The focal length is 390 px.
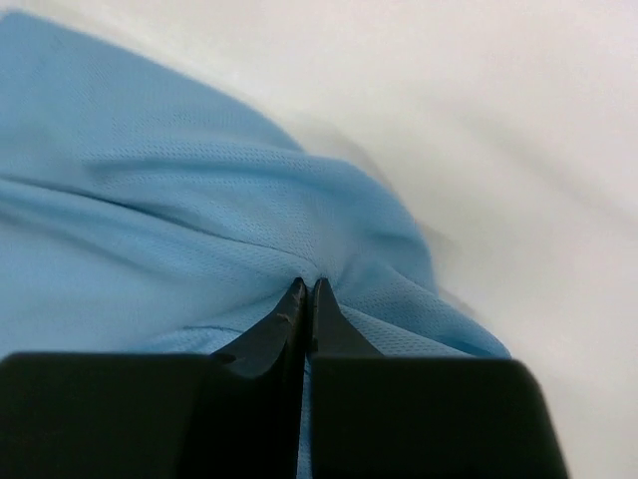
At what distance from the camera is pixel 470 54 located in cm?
18.3

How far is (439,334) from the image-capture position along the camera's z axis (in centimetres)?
16.4

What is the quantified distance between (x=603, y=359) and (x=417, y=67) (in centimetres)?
18.9

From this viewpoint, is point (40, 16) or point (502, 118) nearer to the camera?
point (40, 16)

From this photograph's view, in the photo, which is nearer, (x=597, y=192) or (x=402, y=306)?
(x=402, y=306)

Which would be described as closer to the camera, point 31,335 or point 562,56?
point 31,335

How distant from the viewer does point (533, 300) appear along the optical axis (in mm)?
205

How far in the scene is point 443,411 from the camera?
3.1 cm

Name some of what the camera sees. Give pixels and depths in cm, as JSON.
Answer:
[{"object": "blue fabric", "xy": [179, 220], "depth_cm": 15.8}]

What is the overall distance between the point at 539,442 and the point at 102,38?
0.20 m

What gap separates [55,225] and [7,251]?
24 millimetres

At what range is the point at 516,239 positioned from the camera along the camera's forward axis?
19.9 cm

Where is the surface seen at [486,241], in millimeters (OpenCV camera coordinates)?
(80, 3, 197)

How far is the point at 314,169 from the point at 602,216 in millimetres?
159

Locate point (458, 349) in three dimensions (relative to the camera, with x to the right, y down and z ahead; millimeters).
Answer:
(56, 48, 167)

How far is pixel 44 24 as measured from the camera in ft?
0.51

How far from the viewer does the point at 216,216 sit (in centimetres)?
15.5

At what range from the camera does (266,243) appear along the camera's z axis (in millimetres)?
156
